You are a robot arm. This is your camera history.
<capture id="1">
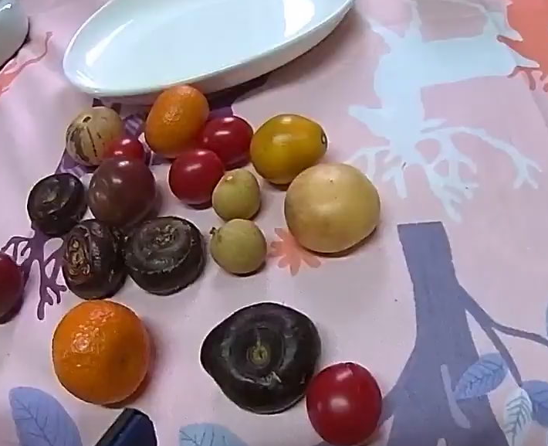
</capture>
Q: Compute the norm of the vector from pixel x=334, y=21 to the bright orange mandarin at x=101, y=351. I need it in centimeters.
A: 25.9
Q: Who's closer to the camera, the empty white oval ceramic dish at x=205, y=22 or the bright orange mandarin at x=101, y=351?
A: bright orange mandarin
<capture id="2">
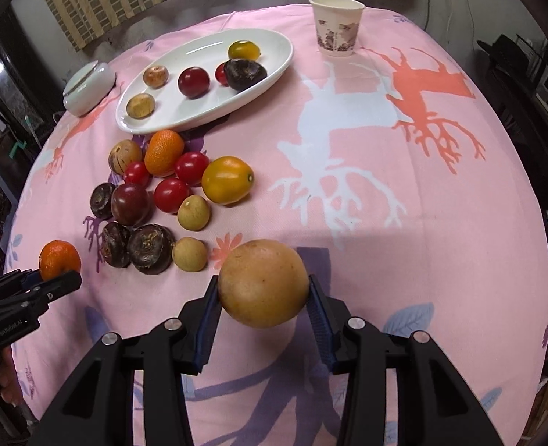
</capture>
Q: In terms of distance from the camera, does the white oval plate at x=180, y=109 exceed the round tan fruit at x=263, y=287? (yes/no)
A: Yes.
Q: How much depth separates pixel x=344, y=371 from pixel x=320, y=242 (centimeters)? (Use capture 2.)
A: 9.8
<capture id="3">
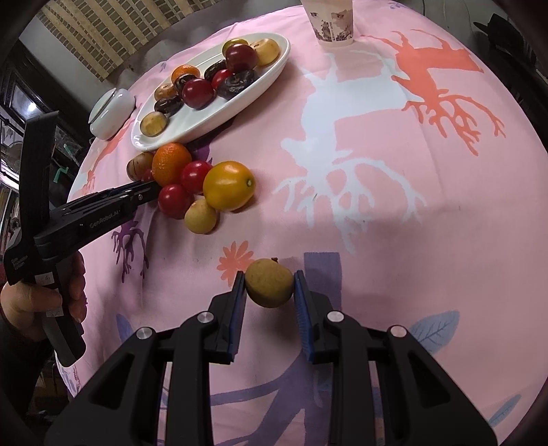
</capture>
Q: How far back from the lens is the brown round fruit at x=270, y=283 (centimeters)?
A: 10.7
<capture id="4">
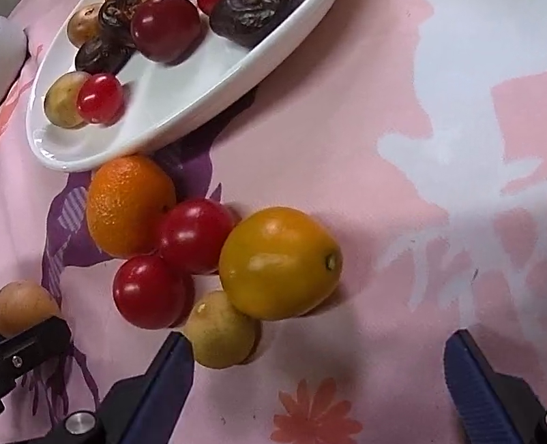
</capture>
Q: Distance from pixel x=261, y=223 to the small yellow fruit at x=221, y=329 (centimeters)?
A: 3.9
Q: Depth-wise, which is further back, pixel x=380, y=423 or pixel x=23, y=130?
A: pixel x=23, y=130
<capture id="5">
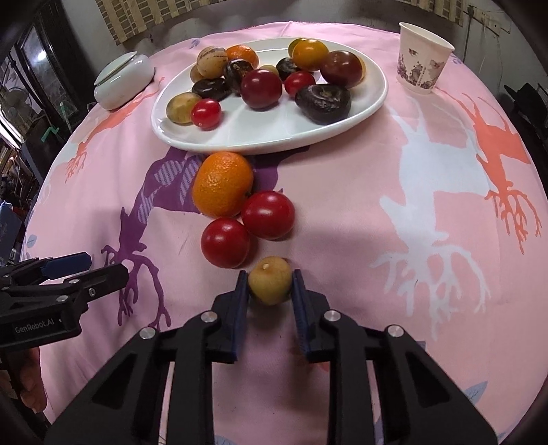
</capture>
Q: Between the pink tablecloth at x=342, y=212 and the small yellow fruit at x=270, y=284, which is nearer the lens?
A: small yellow fruit
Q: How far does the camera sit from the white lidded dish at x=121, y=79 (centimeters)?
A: 24.2
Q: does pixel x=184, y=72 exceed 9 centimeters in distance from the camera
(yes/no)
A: Yes.
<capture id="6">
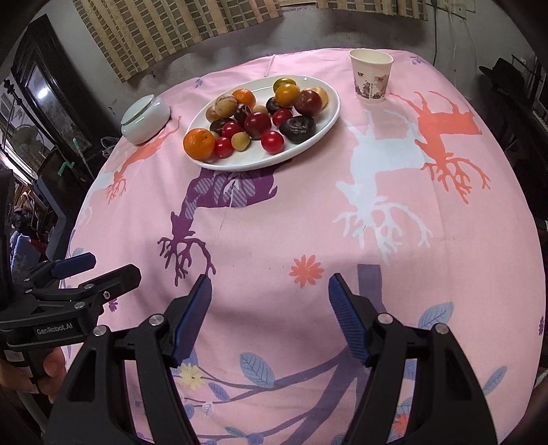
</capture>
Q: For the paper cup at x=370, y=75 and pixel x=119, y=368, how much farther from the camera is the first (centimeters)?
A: 17.8
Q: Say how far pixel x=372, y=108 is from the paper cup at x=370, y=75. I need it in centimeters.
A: 5.8
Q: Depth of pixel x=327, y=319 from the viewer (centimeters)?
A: 17.4
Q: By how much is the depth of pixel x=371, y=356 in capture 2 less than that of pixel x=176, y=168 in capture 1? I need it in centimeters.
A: 20.3
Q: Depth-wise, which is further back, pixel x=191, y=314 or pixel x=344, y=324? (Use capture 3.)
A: pixel x=191, y=314
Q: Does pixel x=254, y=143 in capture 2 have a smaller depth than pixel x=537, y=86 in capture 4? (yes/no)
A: No.
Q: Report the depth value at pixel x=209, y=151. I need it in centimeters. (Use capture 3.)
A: 20.0
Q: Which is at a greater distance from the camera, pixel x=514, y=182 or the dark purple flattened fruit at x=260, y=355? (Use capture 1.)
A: pixel x=514, y=182
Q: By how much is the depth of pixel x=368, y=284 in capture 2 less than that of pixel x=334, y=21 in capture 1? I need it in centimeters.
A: 17.2
